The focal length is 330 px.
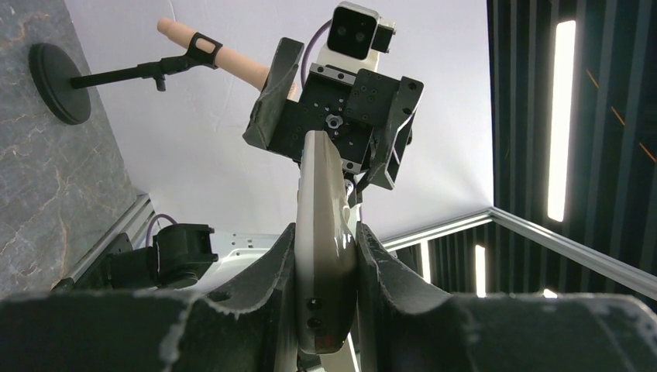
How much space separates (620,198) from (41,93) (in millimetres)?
2249

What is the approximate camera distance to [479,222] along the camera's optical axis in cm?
101.2

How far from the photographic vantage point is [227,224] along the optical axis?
828 millimetres

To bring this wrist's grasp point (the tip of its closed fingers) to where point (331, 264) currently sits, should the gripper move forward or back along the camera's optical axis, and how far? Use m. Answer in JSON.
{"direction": "back", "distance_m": 0.047}

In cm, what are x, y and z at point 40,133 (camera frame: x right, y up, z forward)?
(-37.3, 6.7, 42.1)

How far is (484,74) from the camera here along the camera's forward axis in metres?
0.893

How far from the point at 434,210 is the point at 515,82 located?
1658 mm

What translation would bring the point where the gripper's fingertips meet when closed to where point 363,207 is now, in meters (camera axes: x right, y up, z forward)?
(0.083, -0.037, 0.755)

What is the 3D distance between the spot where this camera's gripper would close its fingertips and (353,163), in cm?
15.8

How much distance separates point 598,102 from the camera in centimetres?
166.6

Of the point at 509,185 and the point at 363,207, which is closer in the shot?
the point at 363,207

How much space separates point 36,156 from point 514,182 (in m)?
2.574

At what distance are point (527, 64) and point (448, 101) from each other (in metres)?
1.555

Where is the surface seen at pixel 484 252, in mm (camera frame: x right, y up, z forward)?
(1400, -614, 3084)

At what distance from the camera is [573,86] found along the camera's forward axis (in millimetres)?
1766

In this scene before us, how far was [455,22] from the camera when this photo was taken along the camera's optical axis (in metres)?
0.834

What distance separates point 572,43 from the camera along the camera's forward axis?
172.2cm

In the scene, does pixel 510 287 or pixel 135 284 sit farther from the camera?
pixel 510 287

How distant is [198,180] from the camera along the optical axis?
2.564 feet

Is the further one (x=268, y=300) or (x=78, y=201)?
(x=78, y=201)

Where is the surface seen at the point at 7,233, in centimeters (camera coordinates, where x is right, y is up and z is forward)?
(-32.4, -4.7, 32.8)

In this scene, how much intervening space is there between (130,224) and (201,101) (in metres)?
0.300

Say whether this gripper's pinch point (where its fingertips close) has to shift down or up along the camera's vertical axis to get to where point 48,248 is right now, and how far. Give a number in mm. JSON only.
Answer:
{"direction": "down", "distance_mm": 52}

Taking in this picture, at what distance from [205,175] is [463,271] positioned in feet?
10.893

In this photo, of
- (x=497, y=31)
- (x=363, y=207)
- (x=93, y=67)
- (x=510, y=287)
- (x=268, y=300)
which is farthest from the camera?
(x=510, y=287)

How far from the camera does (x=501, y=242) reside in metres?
2.853

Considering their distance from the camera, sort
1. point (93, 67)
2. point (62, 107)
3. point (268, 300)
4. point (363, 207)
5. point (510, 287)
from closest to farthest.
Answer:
1. point (268, 300)
2. point (62, 107)
3. point (93, 67)
4. point (363, 207)
5. point (510, 287)
